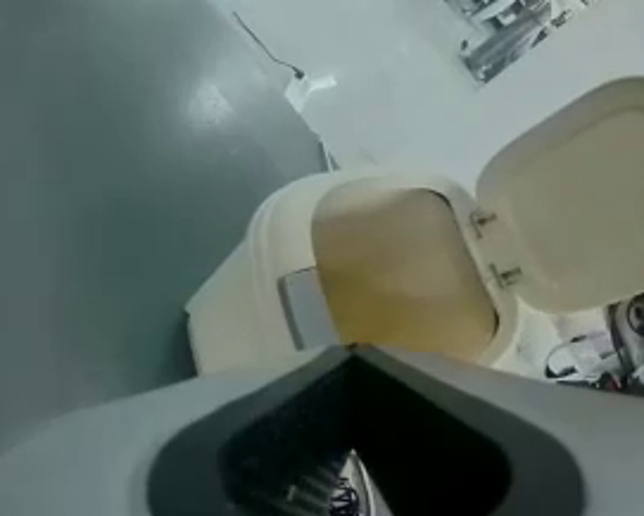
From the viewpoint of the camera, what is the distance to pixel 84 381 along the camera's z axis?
0.42 meters

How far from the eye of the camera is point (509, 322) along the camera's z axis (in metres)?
0.36

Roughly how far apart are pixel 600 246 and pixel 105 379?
59.2 cm

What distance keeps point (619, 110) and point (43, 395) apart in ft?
2.30

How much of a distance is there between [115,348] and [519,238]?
0.52 meters

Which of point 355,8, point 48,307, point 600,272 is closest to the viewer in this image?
point 600,272

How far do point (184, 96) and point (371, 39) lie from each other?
172.6 cm

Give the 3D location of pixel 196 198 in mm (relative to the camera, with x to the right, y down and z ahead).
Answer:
(-223, -99, 612)

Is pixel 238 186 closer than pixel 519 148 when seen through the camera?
No

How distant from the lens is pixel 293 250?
0.841 feet

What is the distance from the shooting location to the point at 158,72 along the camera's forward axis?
64.9 centimetres

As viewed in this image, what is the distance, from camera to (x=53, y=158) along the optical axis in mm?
484

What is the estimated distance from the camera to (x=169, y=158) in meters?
0.61

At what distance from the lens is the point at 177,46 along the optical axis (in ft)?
2.31

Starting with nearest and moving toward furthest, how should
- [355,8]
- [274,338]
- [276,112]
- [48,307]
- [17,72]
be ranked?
[274,338] < [48,307] < [17,72] < [276,112] < [355,8]

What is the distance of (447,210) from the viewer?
15.24 inches

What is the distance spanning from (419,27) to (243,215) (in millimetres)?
2617

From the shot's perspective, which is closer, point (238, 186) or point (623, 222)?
point (623, 222)

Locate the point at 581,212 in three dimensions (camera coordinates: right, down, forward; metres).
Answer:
(0.256, -0.035, 0.308)

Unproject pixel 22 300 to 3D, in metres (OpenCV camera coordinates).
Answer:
(-0.390, 0.073, 0.408)

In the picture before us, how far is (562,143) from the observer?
11.83 inches

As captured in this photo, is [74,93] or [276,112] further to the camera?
[276,112]

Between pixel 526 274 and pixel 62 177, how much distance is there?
649 millimetres
